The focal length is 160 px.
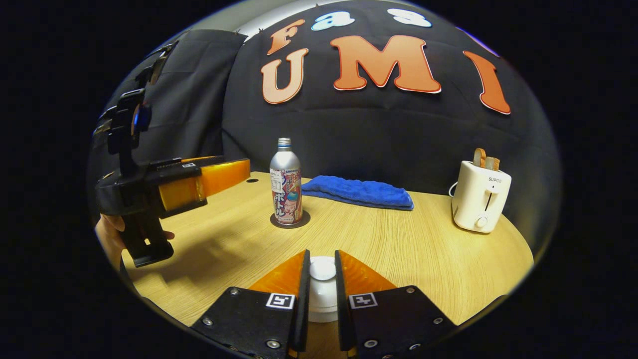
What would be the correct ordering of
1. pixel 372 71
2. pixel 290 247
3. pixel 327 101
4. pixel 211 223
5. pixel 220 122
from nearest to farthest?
pixel 290 247
pixel 211 223
pixel 372 71
pixel 327 101
pixel 220 122

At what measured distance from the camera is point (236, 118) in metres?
0.727

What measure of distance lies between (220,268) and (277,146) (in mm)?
603

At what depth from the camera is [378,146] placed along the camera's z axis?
490 mm

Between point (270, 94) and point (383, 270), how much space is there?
0.799 m

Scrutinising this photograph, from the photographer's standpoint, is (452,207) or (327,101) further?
(327,101)

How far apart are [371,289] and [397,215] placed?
0.326m

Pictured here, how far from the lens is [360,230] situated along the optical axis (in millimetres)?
308

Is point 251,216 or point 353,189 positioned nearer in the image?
point 251,216

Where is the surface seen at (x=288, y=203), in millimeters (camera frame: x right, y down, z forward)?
(-62, 44, 311)

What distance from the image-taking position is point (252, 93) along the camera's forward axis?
2.100 feet

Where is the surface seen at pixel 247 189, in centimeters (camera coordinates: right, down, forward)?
(-27.4, 2.4, 55.8)

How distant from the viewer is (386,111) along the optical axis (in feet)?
1.396

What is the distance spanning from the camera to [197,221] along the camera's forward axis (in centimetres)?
31.4

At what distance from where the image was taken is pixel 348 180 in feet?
1.842

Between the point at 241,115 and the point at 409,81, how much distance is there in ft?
2.600

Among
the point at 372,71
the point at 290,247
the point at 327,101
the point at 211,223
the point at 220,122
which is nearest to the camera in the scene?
the point at 290,247

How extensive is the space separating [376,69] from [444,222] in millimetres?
551

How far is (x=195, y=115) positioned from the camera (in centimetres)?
55.2

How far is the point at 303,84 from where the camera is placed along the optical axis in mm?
519

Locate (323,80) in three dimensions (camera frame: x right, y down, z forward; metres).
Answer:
(0.012, -0.436, 0.481)

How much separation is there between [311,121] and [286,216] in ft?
1.381
